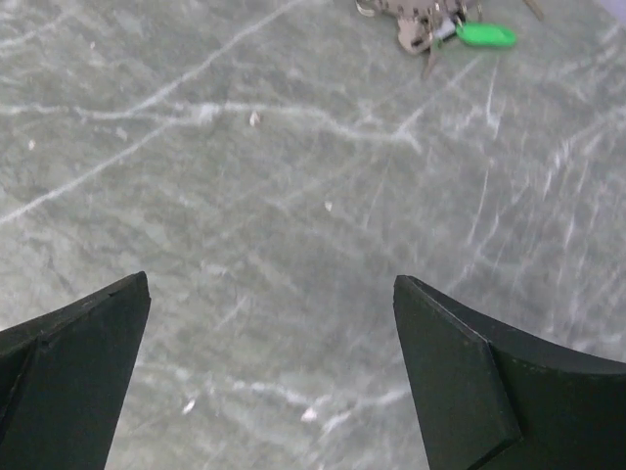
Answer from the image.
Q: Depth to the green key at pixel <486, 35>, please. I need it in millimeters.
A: about 316 millimeters
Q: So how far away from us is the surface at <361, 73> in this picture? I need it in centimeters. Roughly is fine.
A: about 30 centimeters
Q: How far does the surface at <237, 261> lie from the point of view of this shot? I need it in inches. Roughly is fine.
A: about 11 inches
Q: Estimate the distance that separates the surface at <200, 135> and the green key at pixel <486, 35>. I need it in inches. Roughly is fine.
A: about 9 inches
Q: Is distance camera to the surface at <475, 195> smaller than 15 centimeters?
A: no
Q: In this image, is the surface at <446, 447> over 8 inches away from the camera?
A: no
